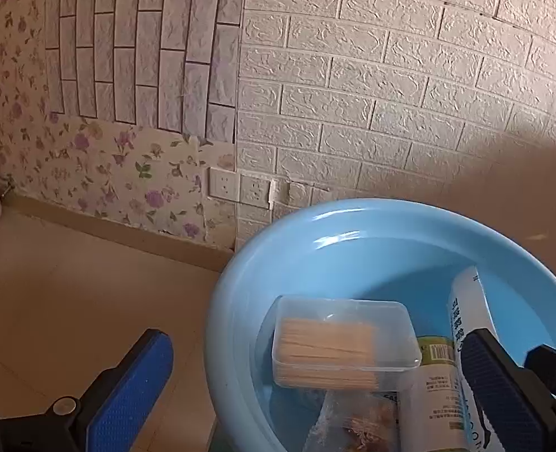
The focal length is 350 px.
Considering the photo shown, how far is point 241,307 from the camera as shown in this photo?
18.4cm

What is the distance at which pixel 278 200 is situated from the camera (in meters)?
0.872

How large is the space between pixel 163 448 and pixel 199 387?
0.201 m

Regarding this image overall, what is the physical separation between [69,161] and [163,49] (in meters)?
0.552

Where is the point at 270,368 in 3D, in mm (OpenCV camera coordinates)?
(-6, 89, 204)

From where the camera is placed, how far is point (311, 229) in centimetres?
24.4

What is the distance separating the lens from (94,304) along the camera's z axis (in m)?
0.969

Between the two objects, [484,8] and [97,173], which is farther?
[97,173]

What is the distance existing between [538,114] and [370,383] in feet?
2.298

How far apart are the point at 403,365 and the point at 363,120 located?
594mm

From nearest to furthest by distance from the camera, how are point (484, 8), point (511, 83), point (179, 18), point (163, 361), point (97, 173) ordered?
point (163, 361) → point (484, 8) → point (511, 83) → point (179, 18) → point (97, 173)

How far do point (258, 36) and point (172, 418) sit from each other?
0.919 meters

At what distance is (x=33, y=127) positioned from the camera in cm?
95.0

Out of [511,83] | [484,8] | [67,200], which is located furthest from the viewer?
[67,200]

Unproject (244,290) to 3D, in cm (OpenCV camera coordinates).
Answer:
(-1.9, 3.6, 19.1)

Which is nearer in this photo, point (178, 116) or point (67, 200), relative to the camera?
point (178, 116)

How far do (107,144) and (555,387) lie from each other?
1.070m

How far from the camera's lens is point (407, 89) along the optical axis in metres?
0.627

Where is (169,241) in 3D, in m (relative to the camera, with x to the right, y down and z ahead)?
(-0.347, 0.047, 1.066)

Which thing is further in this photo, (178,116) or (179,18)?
(178,116)

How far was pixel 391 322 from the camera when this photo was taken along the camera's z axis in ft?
0.733

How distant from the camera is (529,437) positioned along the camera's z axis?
0.053 metres

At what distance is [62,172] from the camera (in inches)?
40.70
